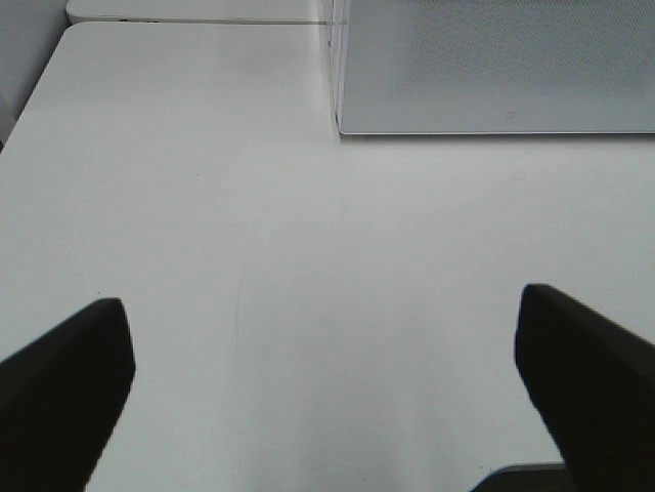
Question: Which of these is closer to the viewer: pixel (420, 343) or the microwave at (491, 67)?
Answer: pixel (420, 343)

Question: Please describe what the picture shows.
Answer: The picture shows a largely empty, pale, smooth surface seen between the dark fingers of a gripper, with a grey panel bearing a fine dotted pattern at the upper right.

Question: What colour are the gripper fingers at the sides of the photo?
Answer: The gripper fingers are black.

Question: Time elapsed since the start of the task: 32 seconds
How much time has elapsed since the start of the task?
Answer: The elapsed time is 32 seconds.

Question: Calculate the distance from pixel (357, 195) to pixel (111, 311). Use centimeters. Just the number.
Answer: 39.0

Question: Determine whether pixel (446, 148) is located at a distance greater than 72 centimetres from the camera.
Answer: nope

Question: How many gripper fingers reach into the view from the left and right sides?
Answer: Two gripper fingers reach into the view.

